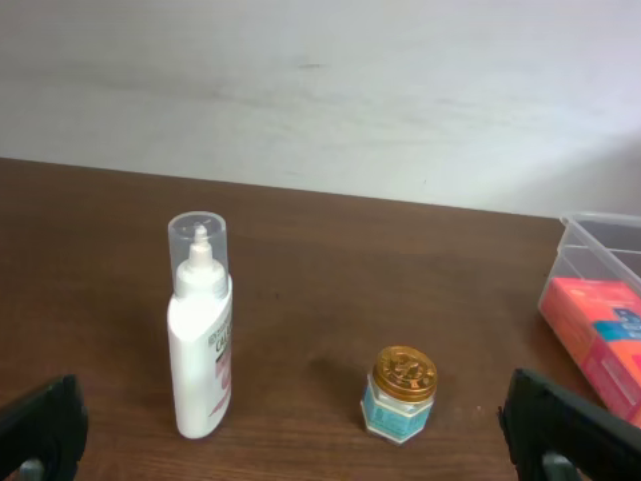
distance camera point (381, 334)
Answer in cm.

37.6

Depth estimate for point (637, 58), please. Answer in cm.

54.3

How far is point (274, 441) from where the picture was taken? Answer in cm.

27.3

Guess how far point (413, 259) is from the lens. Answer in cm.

49.6

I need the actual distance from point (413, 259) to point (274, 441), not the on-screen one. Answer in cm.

28.1

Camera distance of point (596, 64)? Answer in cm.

54.6

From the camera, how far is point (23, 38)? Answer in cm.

55.0

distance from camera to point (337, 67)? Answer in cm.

55.5

